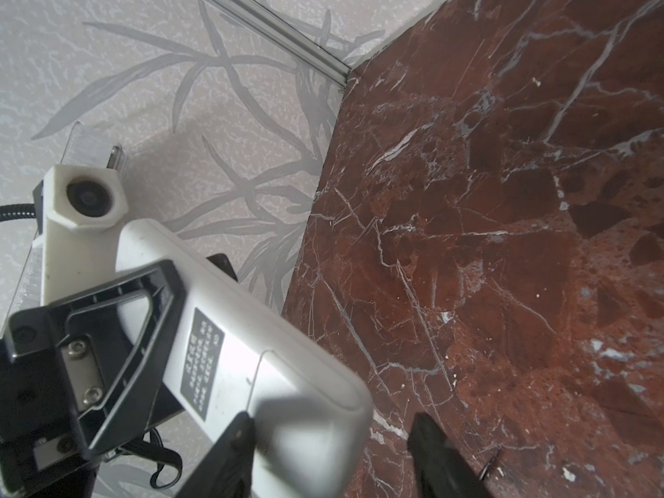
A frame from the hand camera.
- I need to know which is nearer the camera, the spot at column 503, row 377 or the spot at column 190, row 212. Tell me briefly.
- The spot at column 503, row 377, it seems.
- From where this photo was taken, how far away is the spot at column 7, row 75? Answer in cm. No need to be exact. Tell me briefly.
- Its depth is about 45cm.
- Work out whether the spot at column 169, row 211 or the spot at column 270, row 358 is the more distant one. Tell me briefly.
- That's the spot at column 169, row 211.
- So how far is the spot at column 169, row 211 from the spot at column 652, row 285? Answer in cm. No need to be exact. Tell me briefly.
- The distance is about 63cm.
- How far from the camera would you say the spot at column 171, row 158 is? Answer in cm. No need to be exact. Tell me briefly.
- Around 56cm.
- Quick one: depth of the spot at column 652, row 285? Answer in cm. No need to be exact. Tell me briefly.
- The spot at column 652, row 285 sits about 17cm away.
